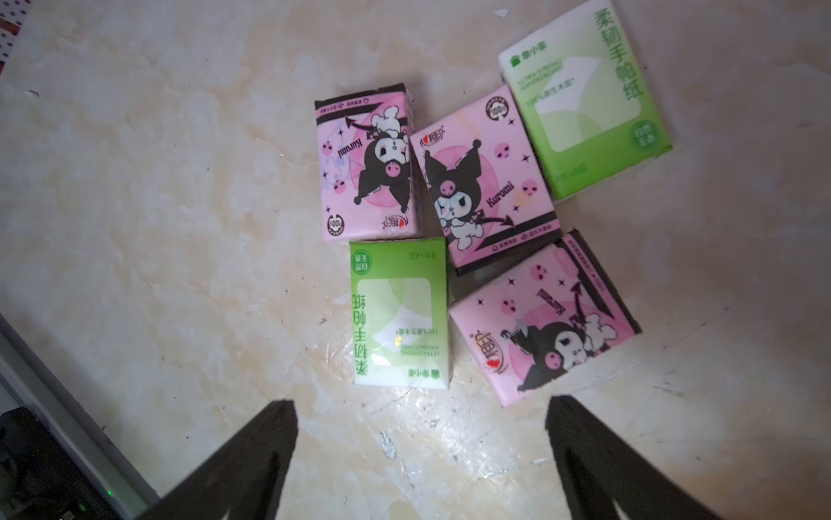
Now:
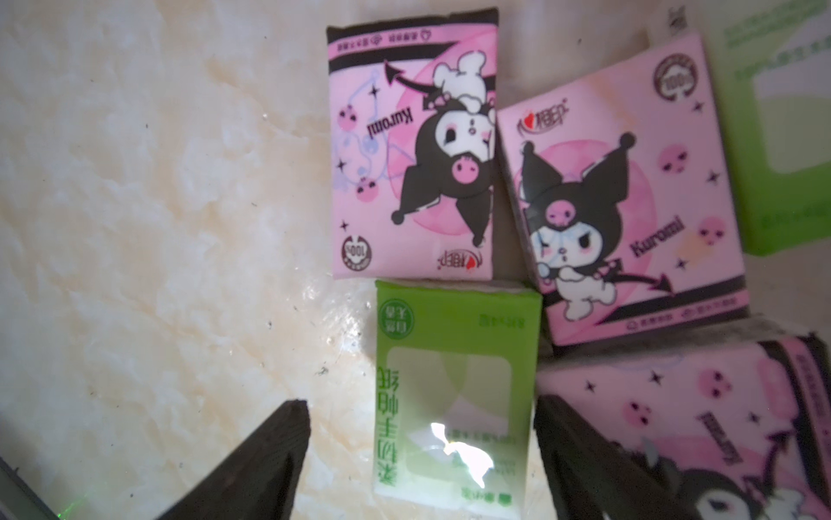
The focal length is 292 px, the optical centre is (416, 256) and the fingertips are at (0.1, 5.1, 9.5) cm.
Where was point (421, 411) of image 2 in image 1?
[380, 319]
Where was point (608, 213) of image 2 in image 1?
[472, 184]
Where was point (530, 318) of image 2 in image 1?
[438, 251]
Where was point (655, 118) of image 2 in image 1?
[489, 130]
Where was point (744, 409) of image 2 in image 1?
[556, 280]
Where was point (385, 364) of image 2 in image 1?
[357, 292]
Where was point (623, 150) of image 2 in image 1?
[475, 149]
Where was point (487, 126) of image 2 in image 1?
[403, 144]
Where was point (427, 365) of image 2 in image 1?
[381, 288]
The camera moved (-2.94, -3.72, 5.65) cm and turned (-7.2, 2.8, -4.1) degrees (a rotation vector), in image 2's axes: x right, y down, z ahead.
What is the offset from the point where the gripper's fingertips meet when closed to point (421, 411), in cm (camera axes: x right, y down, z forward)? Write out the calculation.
Same point in image 1: (380, 319)
Lens distortion: small
Corrected for the turn = (380, 319) rotated by (7.2, -2.8, 4.1) degrees = (363, 279)
Shift in y = 279 − 411 = -132 px
Pixels from centre = 279 − 256 = 23 px
Depth = (focal length × move down − pixels from centre × move ahead) / shift = (292 × (-3.72) − 23 × 5.65) / (-132) = (-1086.24 − 129.95) / (-132) = -1216.19 / (-132) = 9.2 cm
Right of the camera ≈ 0.2 cm
Down from the camera ≈ 4.6 cm
Offset = (right, down, depth) − fingertips = (0.2, 4.6, 9.2) − (0.1, 5.1, 9.5) = (0.1, -0.5, -0.3) cm
Would closing now pinch that exact spot? yes
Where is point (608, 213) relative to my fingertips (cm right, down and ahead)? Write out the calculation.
Same point in image 1: (472, 184)
Lens distortion: small
Corrected for the turn = (472, 184) rotated by (7.2, -2.8, 4.1) degrees = (466, 148)
Shift in x = 466 − 608 = -142 px
Pixels from centre = 466 − 416 = 50 px
Depth = (focal length × move right − pixels from centre × move ahead) / shift = (292 × (-2.94) − 50 × 5.65) / (-142) = (-858.48 − 282.5) / (-142) = -1140.98 / (-142) = 8.0 cm
Right of the camera = (x − centre x) × depth / focal length = (608 − 416) × 8.0 / 292 = 5.3 cm
Down from the camera = (y − centre y) × depth / focal length = (213 − 256) × 8.0 / 292 = -1.2 cm
Offset = (right, down, depth) − fingertips = (5.3, -1.2, 8.0) − (0.1, 5.1, 9.5) = (5.2, -6.3, -1.5) cm
Would closing now pinch that exact spot? no
